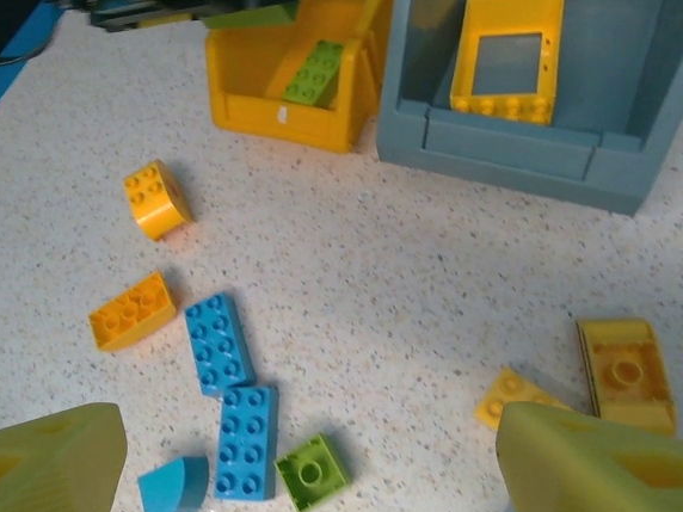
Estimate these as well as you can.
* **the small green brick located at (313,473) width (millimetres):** 34
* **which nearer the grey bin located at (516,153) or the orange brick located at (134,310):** grey bin
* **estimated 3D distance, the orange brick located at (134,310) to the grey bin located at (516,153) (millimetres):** 276
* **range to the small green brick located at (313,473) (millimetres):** 263
